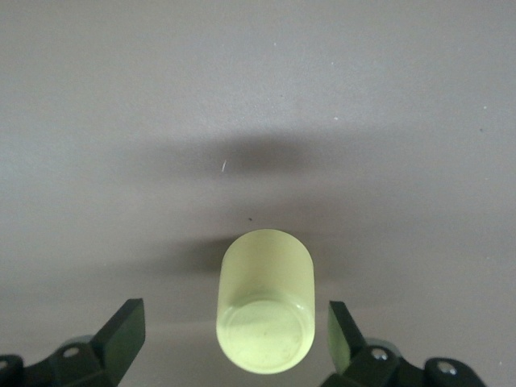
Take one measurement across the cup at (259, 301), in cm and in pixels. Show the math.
Physical size ≈ 5.9 cm
Endpoints: (217, 301), (314, 301)
Apparent size = 314 − 217 = 97 px
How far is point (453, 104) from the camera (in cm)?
23.0
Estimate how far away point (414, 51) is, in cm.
22.4
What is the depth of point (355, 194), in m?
0.244
